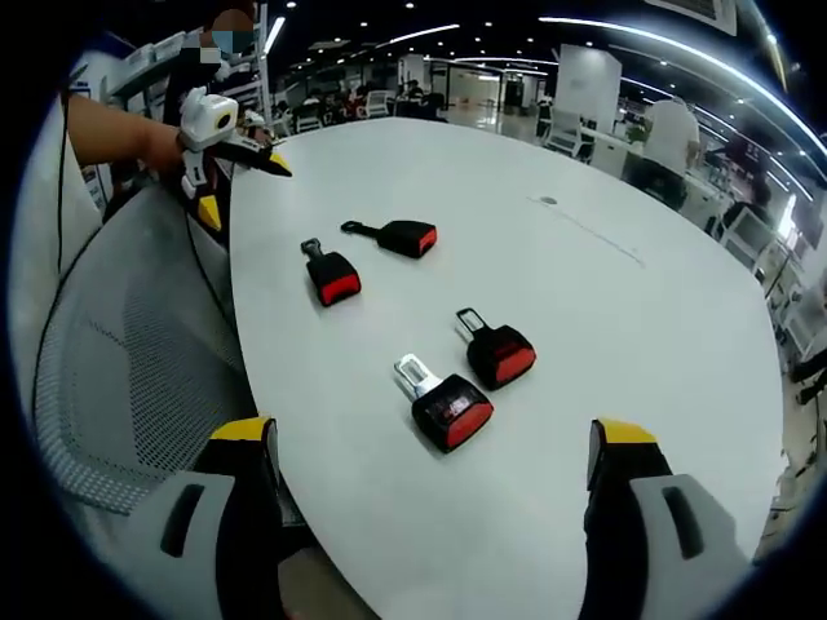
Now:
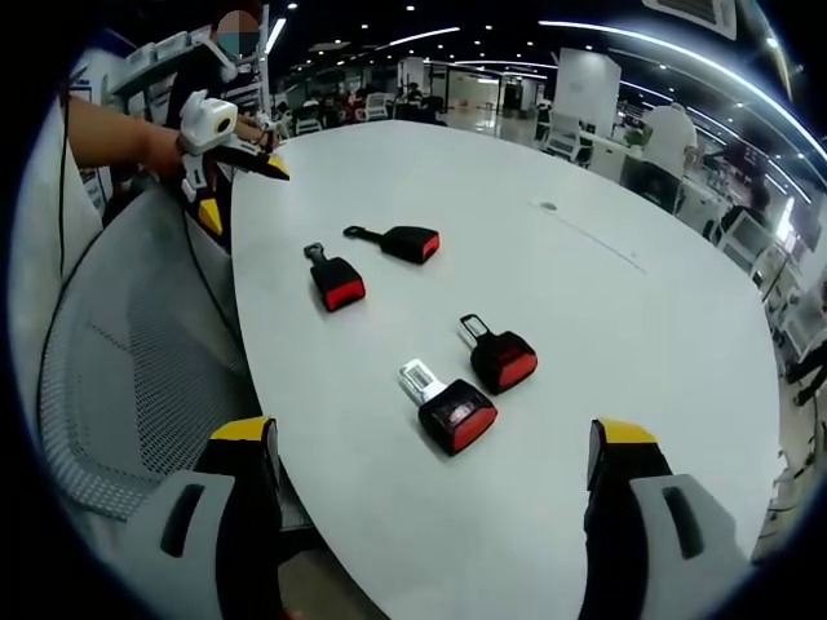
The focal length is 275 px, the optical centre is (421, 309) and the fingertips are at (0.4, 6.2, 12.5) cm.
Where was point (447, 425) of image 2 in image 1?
[440, 421]
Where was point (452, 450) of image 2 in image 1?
[447, 447]
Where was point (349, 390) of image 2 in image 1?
[343, 386]
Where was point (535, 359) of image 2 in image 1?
[533, 354]
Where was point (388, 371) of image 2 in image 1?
[383, 366]
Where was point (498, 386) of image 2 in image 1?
[494, 382]
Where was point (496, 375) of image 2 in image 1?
[493, 370]
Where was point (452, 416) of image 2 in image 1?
[447, 412]
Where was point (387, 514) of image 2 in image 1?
[380, 513]
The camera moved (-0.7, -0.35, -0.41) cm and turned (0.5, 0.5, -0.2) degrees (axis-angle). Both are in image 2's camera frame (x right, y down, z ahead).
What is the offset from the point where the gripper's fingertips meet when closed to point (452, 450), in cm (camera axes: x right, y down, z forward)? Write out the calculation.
In image 1: (447, 447)
Lens distortion: small
Without the rotation = (447, 447) rotated by (-0.5, -0.5, 0.2) degrees = (444, 450)
Shift in x = 444 - 452 = -8 px, too small to triangulate
Depth by eye: about 19.6 cm
Right of the camera: about 2.5 cm
Down from the camera: about 11.1 cm
Offset = (right, down, depth) - fingertips = (2.5, 11.1, 19.6) - (0.4, 6.2, 12.5) = (2.1, 4.9, 7.1) cm
If I closed now, would that point be between the fingertips? no
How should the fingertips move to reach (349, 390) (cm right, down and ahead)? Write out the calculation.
In image 1: (343, 386)
Lens distortion: small
Without the rotation = (343, 386) rotated by (-0.5, -0.5, 0.2) degrees = (340, 389)
Shift in x = 340 - 349 = -9 px, too small to triangulate
Depth by eye: about 24.5 cm
Right of the camera: about -6.8 cm
Down from the camera: about 7.7 cm
Offset = (right, down, depth) - fingertips = (-6.8, 7.7, 24.5) - (0.4, 6.2, 12.5) = (-7.2, 1.5, 12.0) cm
If I closed now, would that point be between the fingertips? no
